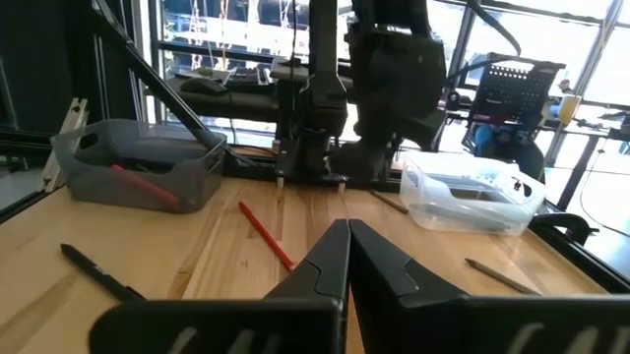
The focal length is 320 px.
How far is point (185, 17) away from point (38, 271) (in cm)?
362.5

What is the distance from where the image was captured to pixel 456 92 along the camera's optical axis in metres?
2.33

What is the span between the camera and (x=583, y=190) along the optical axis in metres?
3.25

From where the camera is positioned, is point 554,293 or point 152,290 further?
point 554,293

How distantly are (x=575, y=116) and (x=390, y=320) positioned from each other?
3225mm

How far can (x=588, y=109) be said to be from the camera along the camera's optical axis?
3.57 m

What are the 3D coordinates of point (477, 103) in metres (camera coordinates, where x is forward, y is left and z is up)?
(2.109, -1.043, 0.489)

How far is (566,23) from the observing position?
3.41m

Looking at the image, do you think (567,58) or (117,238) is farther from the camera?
(567,58)

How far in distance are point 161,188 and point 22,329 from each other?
198mm

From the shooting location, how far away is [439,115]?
367 millimetres

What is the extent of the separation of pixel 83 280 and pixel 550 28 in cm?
448.0

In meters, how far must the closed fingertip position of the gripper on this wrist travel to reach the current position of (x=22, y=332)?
0.29

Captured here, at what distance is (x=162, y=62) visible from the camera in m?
3.39

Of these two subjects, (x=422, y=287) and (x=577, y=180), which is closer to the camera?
(x=422, y=287)

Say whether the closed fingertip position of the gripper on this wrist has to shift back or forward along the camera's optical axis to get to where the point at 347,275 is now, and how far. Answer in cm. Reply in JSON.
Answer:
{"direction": "back", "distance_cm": 3.9}

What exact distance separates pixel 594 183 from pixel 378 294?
171.61 inches

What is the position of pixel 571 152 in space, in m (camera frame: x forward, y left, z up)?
(3.384, -2.686, 0.261)

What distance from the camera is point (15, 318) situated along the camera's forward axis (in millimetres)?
252

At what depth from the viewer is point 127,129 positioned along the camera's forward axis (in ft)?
1.68

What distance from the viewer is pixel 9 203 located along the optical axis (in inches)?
15.43

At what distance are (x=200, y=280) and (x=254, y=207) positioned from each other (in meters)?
0.16

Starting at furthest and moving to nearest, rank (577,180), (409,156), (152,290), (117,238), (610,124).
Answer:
(577,180)
(610,124)
(409,156)
(117,238)
(152,290)

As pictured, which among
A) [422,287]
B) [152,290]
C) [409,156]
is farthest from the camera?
[409,156]

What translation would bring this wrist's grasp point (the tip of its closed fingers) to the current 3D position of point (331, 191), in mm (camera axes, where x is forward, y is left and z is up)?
(450, -8, -6)

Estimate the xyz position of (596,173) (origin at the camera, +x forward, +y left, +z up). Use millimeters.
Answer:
(3331, -2905, 39)

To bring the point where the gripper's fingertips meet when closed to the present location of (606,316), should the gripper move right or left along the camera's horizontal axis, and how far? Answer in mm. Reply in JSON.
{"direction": "right", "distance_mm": 21}
